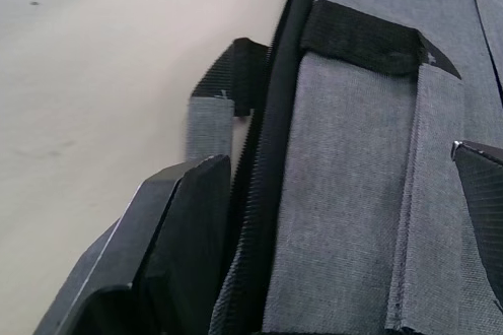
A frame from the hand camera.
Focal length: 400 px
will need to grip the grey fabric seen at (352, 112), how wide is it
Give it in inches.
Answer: 1.4
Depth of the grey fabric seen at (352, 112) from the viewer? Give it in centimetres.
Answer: 13.3
